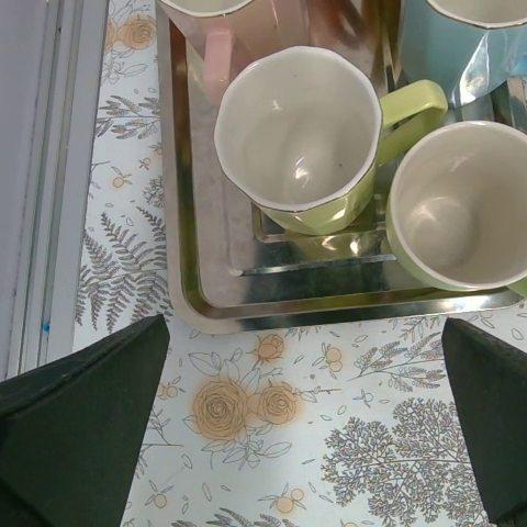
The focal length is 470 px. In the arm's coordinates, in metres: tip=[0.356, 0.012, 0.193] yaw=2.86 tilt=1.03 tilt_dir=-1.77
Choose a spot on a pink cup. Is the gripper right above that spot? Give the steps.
Pink cup: pixel (227, 22)
Going straight down, the gripper lands at: (339, 335)
Gap right in the image ≈ -0.052 m
Gap up in the image ≈ 0.161 m
Image right, in the arm's axes = (cos(yaw), sin(yaw)) = (cos(2.86), sin(2.86)) = (-0.961, 0.278)
Image up, in the arm's axes = (-sin(yaw), cos(yaw)) = (-0.278, -0.961)
Move = gap right · image right + gap up · image up = -0.052 · (-0.961, 0.278) + 0.161 · (-0.278, -0.961) = (0.005, -0.169) m
Goal = tip + move = (0.356, 0.012) + (0.005, -0.169) = (0.361, -0.157) m
Length of the move = √(0.005² + (-0.169)²) = 0.169 m
Lined up (within 0.02 m)? 0.169 ≥ 0.02, so no
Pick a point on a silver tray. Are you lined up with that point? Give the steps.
Silver tray: pixel (205, 313)
Going straight down, the gripper lands at: (339, 335)
Gap right in the image ≈ -0.095 m
Gap up in the image ≈ 0.014 m
Image right, in the arm's axes = (cos(yaw), sin(yaw)) = (cos(2.86), sin(2.86)) = (-0.961, 0.278)
Image up, in the arm's axes = (-sin(yaw), cos(yaw)) = (-0.278, -0.961)
Move = gap right · image right + gap up · image up = -0.095 · (-0.961, 0.278) + 0.014 · (-0.278, -0.961) = (0.087, -0.040) m
Goal = tip + move = (0.356, 0.012) + (0.087, -0.040) = (0.443, -0.028) m
Length of the move = √(0.087² + (-0.040)²) = 0.096 m
Lined up (within 0.02 m)? 0.096 ≥ 0.02, so no
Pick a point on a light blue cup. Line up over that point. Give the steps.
Light blue cup: pixel (491, 33)
Going straight down, the gripper lands at: (339, 335)
Gap right in the image ≈ 0.081 m
Gap up in the image ≈ 0.143 m
Image right, in the arm's axes = (cos(yaw), sin(yaw)) = (cos(2.86), sin(2.86)) = (-0.961, 0.278)
Image up, in the arm's axes = (-sin(yaw), cos(yaw)) = (-0.278, -0.961)
Move = gap right · image right + gap up · image up = 0.081 · (-0.961, 0.278) + 0.143 · (-0.278, -0.961) = (-0.118, -0.115) m
Goal = tip + move = (0.356, 0.012) + (-0.118, -0.115) = (0.238, -0.103) m
Length of the move = √((-0.118)² + (-0.115)²) = 0.165 m
Lined up before the move (within 0.02 m)? 0.165 ≥ 0.02, so no
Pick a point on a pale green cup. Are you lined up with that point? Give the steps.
Pale green cup: pixel (472, 202)
Going straight down, the gripper lands at: (339, 335)
Gap right in the image ≈ 0.089 m
Gap up in the image ≈ 0.087 m
Image right, in the arm's axes = (cos(yaw), sin(yaw)) = (cos(2.86), sin(2.86)) = (-0.961, 0.278)
Image up, in the arm's axes = (-sin(yaw), cos(yaw)) = (-0.278, -0.961)
Move = gap right · image right + gap up · image up = 0.089 · (-0.961, 0.278) + 0.087 · (-0.278, -0.961) = (-0.110, -0.059) m
Goal = tip + move = (0.356, 0.012) + (-0.110, -0.059) = (0.246, -0.047) m
Length of the move = √((-0.110)² + (-0.059)²) = 0.125 m
Lined up (within 0.02 m)? 0.125 ≥ 0.02, so no
